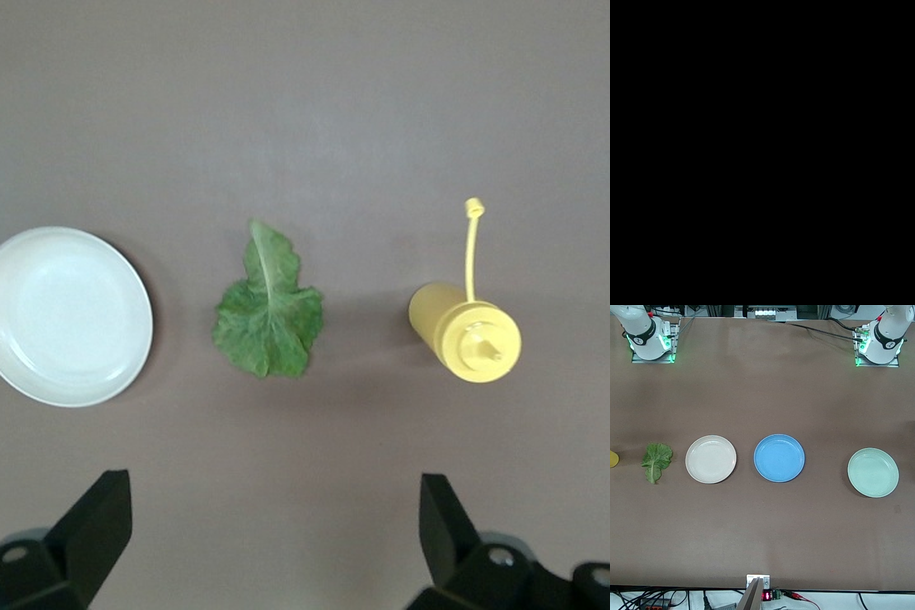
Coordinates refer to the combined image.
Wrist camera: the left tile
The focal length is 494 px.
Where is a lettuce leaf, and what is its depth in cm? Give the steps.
Position in the image: (270, 309)
Edges: (247, 371), (294, 253)
Apparent span = √((294 − 247)² + (371 − 253)²) = 127 px
Physical span ≈ 14.2 cm
Distance from the camera = focal length × physical span / apparent span = 494 × 14.2 / 127 = 55.2 cm
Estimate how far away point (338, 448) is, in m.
0.572
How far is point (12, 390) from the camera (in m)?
0.574
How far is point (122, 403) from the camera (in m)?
0.572
